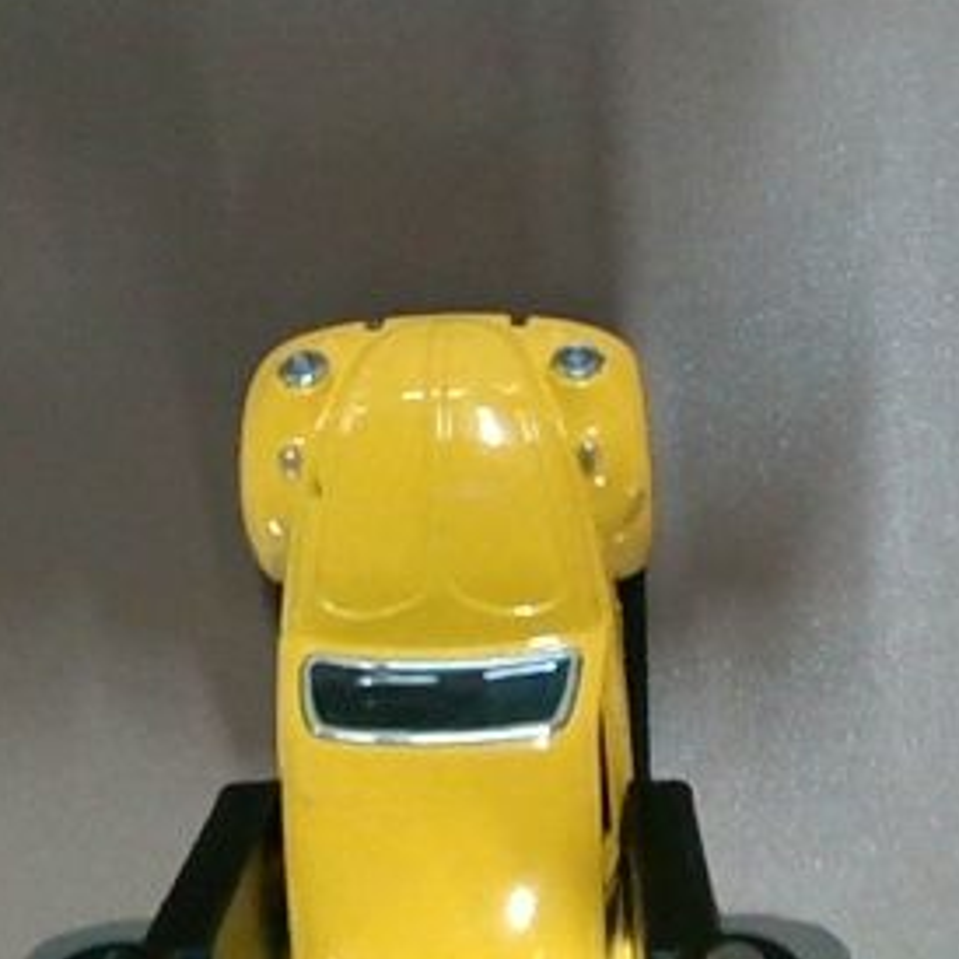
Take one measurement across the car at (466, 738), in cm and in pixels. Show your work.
Physical size ≈ 3.8 cm
Endpoints: (278, 738), (631, 738)
Apparent size = 631 − 278 = 353 px
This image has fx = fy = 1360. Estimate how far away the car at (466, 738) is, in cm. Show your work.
Depth = focal length × physical size / apparent size = 1360 × 3.8 / 353 = 14.6 cm
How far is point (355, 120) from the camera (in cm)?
16.2
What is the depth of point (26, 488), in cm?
17.0
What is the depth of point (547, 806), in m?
0.139
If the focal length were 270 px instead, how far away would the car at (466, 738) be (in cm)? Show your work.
Depth = focal length × physical size / apparent size = 270 × 3.8 / 353 = 2.9 cm
